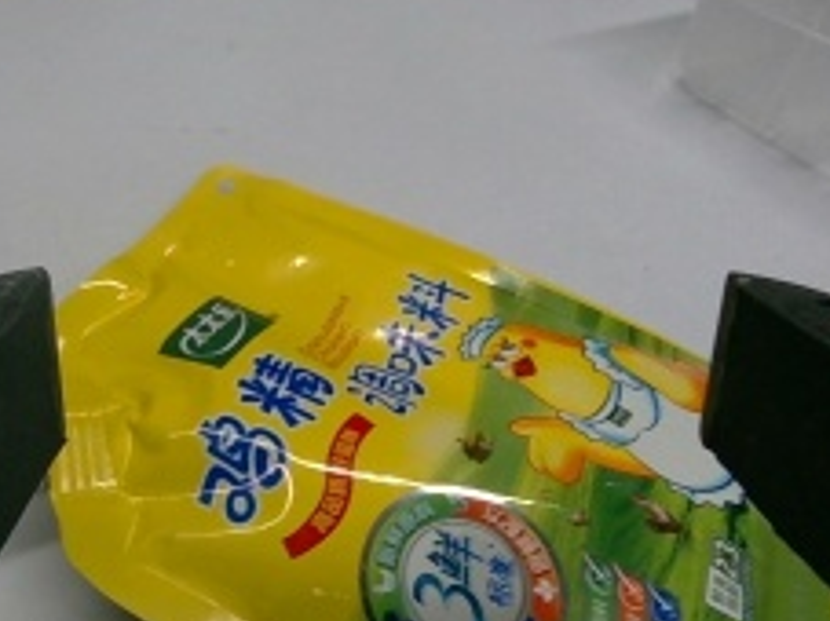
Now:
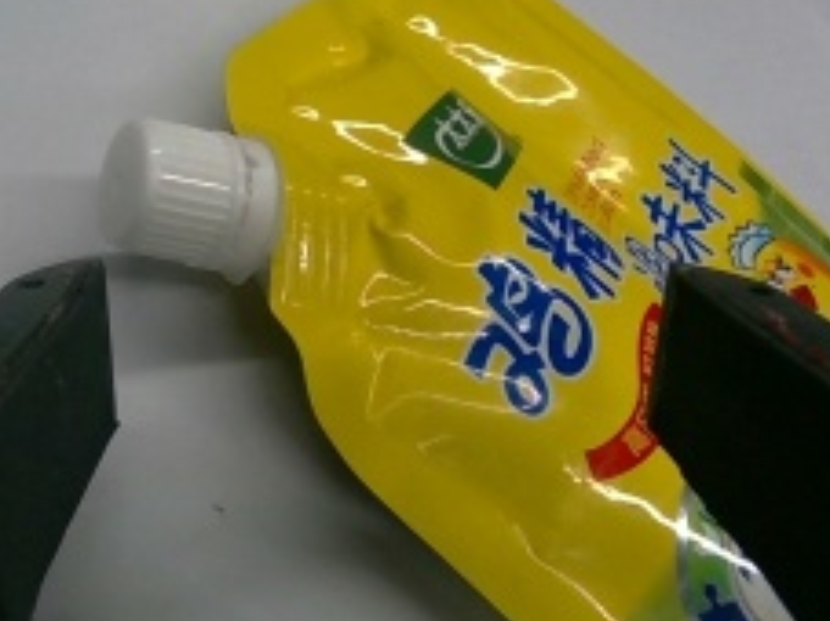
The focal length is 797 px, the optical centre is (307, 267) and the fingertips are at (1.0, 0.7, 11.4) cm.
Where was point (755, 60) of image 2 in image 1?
[542, 166]
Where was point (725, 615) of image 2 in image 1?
out of view
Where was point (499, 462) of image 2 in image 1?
[222, 563]
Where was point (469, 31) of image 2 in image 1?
[238, 243]
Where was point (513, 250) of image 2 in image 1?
[228, 409]
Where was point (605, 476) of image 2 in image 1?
[299, 553]
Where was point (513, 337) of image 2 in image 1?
[230, 471]
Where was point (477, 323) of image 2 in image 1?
[202, 469]
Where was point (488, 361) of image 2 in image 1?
[214, 493]
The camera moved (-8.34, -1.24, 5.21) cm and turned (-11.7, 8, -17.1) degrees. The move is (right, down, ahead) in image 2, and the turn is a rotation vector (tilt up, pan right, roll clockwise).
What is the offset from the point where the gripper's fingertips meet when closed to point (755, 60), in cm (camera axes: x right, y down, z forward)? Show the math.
Match in image 1: (542, 166)
Lens distortion: small
Corrected for the turn = (542, 166) rotated by (11.7, -8, 17.1) degrees = (476, 62)
Shift in x = 476 - 755 = -279 px
Pixels from centre = 476 - 307 = 169 px
Depth = (focal length * move right - pixels from centre * move ahead) / shift = (797 * (-8.34) - 169 * 5.21) / (-279) = (-6646.98 - 880.49) / (-279) = -7527.47 / (-279) = 27.0 cm
Right of the camera: about 15.3 cm
Down from the camera: about -7.1 cm
From the fingertips = (right, down, depth) - fingertips = (15.3, -7.1, 27.0) - (1.0, 0.7, 11.4) = (14.3, -7.8, 15.6) cm
Between the fingers? no
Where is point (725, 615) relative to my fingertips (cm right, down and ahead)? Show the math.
Match in image 1: out of view, so can't triangulate
Depth by eye: about 11.9 cm
Right of the camera = (x - centre x) * depth / focal length = (725 - 307) * 11.9 / 797 = 6.2 cm
Down from the camera = (y - centre y) * depth / focal length = (615 - 267) * 11.9 / 797 = 5.2 cm
From the fingertips = (right, down, depth) - fingertips = (6.2, 5.2, 11.9) - (1.0, 0.7, 11.4) = (5.2, 4.5, 0.5) cm
Between the fingers? no
